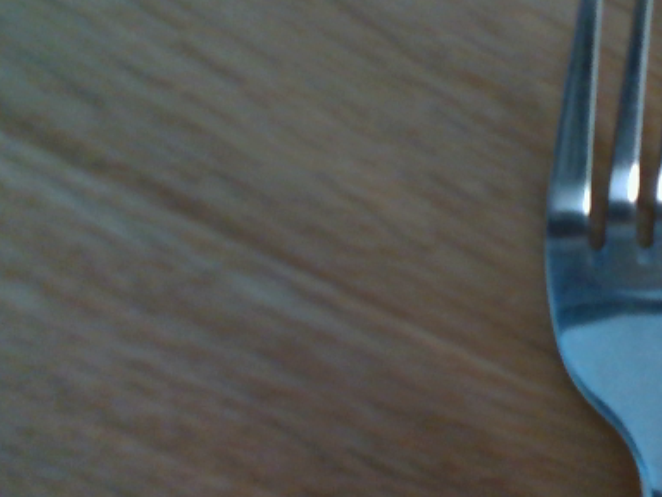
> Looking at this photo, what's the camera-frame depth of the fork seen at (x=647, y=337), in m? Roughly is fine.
Approximately 0.14 m.
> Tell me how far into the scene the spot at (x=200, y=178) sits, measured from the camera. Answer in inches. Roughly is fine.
I'd estimate 6 in.
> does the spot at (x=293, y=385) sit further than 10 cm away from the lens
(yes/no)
Yes.
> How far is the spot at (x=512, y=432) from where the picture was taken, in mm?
About 141 mm from the camera.
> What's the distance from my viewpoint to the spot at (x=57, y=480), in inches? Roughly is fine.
6 in from the camera.
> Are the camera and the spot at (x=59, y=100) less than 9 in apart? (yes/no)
Yes.
